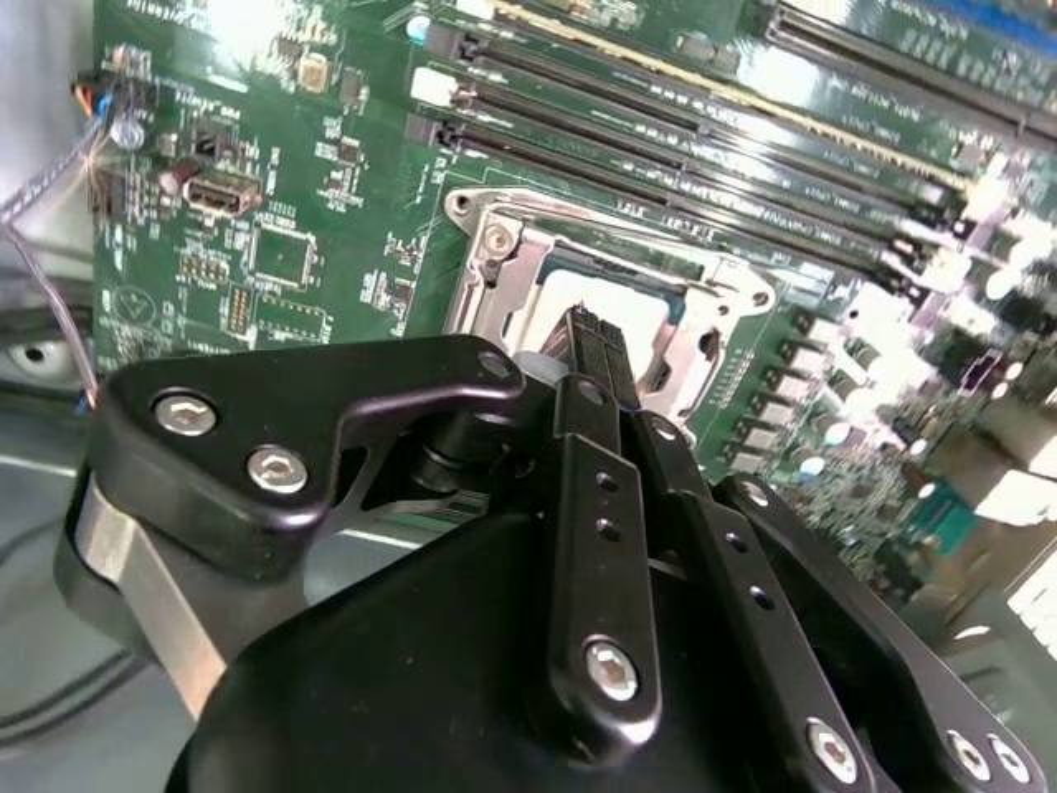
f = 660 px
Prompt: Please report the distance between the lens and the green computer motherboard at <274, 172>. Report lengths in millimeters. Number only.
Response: 174

